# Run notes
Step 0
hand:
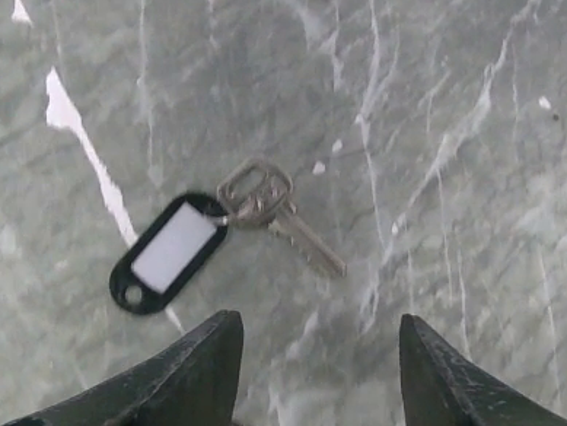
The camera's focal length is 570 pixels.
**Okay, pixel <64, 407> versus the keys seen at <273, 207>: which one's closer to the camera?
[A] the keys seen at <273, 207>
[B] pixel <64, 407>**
B

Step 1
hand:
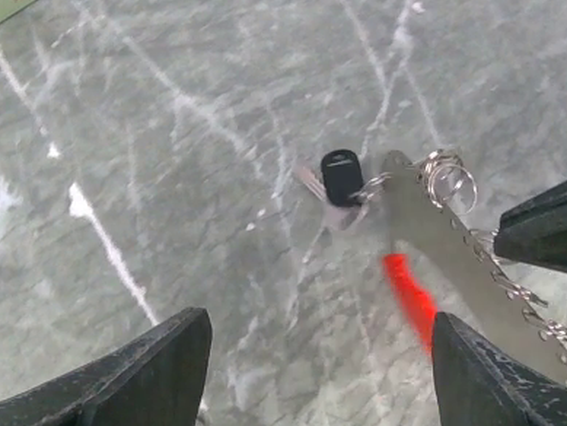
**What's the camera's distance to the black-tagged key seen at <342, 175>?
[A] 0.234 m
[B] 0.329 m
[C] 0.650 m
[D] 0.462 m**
B

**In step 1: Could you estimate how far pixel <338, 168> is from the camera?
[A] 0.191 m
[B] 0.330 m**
B

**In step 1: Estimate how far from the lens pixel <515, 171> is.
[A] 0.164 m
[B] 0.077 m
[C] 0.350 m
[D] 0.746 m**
C

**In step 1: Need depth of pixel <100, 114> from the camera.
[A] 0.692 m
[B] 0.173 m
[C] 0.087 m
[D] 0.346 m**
D

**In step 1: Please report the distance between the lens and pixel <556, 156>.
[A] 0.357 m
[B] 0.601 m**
A

